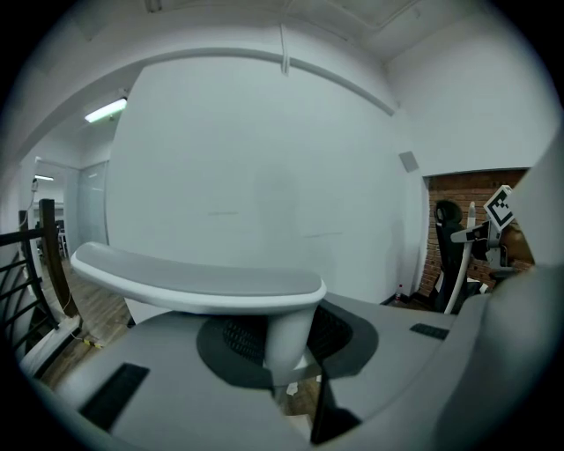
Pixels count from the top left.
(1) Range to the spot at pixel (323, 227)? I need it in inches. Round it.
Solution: 30 in
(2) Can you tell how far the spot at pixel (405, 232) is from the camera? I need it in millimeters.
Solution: 1091 mm
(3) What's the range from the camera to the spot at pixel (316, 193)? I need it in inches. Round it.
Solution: 29 in
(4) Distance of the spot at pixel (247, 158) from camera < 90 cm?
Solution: yes
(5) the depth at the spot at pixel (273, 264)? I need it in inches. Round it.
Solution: 27 in
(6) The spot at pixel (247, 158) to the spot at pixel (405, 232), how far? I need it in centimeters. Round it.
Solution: 159 cm
